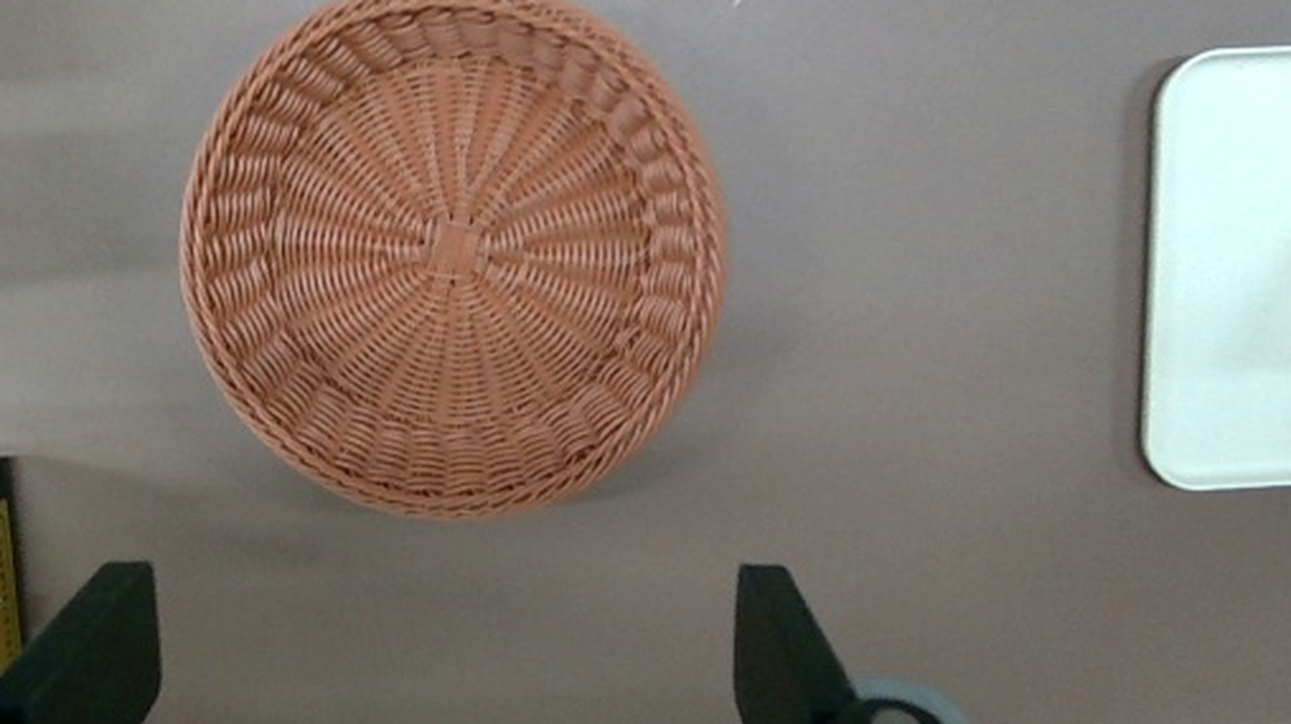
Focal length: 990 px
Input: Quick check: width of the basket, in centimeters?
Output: 29.2
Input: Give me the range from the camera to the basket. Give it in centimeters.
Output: 56.9
